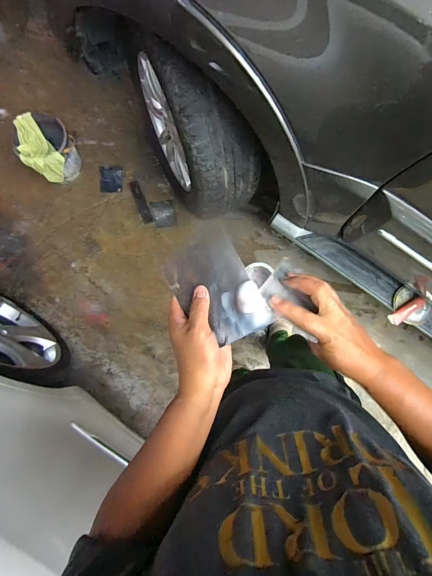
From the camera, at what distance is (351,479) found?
0.908ft

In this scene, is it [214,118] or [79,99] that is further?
[79,99]

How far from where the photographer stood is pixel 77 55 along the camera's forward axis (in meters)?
1.001

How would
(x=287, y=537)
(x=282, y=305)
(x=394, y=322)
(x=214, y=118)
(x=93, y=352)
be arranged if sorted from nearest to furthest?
(x=287, y=537)
(x=282, y=305)
(x=214, y=118)
(x=394, y=322)
(x=93, y=352)

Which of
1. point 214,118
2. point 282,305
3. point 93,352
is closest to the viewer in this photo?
point 282,305

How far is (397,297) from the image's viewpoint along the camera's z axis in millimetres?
1159

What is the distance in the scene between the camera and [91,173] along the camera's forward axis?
4.938 ft

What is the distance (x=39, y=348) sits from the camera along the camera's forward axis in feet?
4.043

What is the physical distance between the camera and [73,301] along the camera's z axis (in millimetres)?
1454

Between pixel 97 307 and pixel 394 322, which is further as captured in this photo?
pixel 97 307

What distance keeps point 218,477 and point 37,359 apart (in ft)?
3.276

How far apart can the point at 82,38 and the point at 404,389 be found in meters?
1.443

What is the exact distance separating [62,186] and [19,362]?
971mm

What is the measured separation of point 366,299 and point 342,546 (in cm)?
146.1

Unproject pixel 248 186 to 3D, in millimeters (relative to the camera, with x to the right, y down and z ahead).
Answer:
(122, -374, 1081)

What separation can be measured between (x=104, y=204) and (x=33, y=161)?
0.356m

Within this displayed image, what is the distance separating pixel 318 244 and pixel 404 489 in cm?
100.4

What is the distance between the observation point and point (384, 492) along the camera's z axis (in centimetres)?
25.1

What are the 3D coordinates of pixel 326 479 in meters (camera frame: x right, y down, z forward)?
(0.109, 0.189, 0.290)

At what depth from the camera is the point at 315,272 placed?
1600mm

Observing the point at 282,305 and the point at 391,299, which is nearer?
the point at 282,305

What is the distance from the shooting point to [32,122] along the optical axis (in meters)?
1.280

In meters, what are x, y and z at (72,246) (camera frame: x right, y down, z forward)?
(-0.729, -0.210, 1.495)
